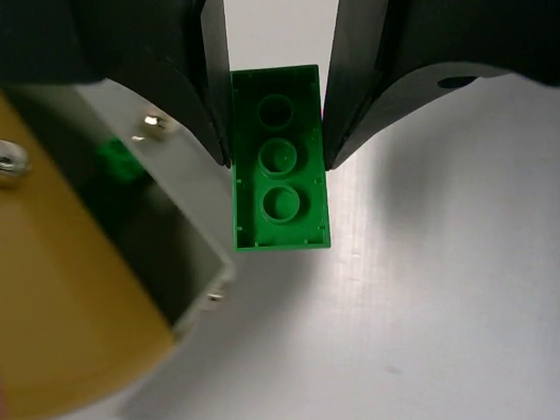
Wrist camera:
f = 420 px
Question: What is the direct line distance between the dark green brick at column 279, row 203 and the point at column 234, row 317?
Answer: Approximately 17.3 cm.

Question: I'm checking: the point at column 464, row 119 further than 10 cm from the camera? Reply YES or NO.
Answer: YES.

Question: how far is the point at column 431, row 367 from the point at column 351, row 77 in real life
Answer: Approximately 20.1 cm.

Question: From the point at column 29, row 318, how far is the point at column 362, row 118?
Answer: Approximately 13.7 cm.

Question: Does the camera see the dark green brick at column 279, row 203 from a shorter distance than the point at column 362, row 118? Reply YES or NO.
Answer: NO.

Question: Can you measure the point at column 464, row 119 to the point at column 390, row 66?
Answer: Approximately 18.9 cm.

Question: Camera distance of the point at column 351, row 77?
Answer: Approximately 9.8 cm.

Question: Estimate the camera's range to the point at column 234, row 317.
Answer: Approximately 28.8 cm.

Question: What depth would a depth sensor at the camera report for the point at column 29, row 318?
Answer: Approximately 14.8 cm.

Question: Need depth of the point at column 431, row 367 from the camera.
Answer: Approximately 24.2 cm.

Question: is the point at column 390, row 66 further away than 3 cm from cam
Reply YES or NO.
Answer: YES.

